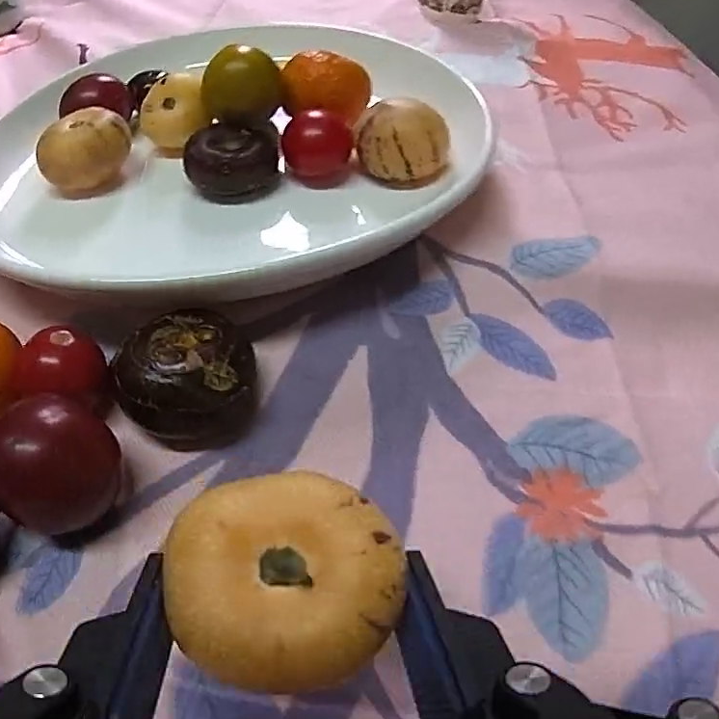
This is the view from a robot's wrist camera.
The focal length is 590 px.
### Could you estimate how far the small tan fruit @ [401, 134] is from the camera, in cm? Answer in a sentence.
Relative to the camera, the small tan fruit @ [401, 134] sits at a depth of 22.1 centimeters.

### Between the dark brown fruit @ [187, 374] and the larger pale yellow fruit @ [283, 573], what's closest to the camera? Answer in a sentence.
In the comparison between the dark brown fruit @ [187, 374] and the larger pale yellow fruit @ [283, 573], the closer to the camera is the larger pale yellow fruit.

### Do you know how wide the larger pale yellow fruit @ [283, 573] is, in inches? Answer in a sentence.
The real-world width of the larger pale yellow fruit @ [283, 573] is close to 1.7 inches.

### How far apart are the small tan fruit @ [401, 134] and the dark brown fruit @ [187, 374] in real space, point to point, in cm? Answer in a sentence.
The direct distance between the small tan fruit @ [401, 134] and the dark brown fruit @ [187, 374] works out to 13.9 centimeters.

